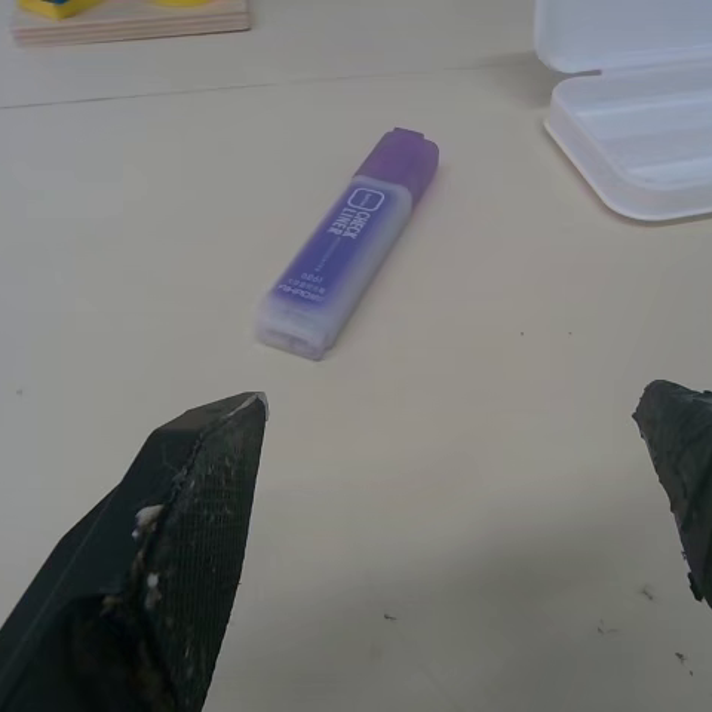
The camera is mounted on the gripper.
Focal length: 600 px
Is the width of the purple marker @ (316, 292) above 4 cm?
No.
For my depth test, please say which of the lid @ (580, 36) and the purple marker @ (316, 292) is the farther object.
The lid.
